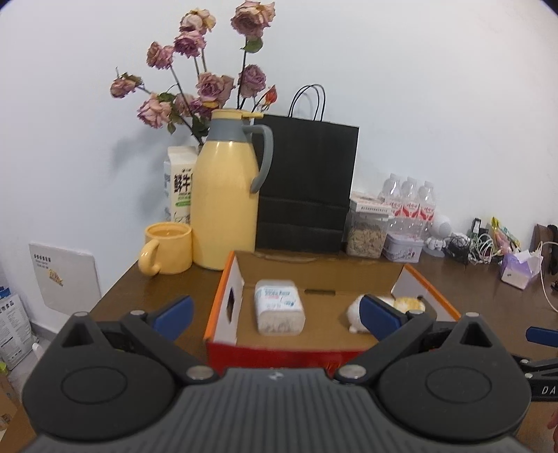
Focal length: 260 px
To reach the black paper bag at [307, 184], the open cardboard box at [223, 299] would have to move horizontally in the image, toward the right.
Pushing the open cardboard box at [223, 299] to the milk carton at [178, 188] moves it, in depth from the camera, farther
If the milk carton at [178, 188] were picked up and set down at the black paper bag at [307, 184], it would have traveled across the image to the right.
